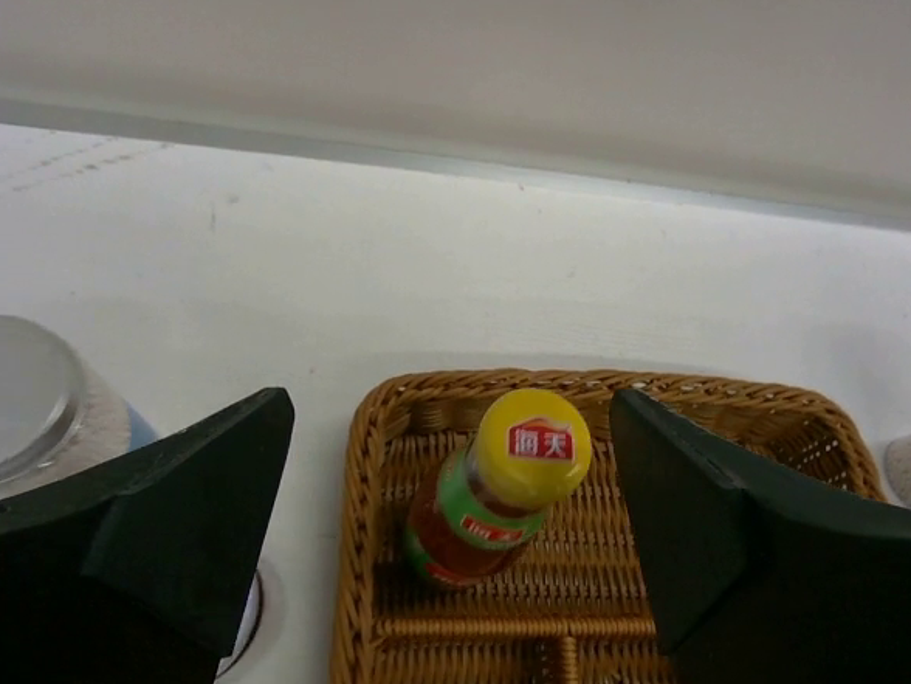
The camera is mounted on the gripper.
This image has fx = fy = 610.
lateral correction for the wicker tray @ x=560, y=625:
right
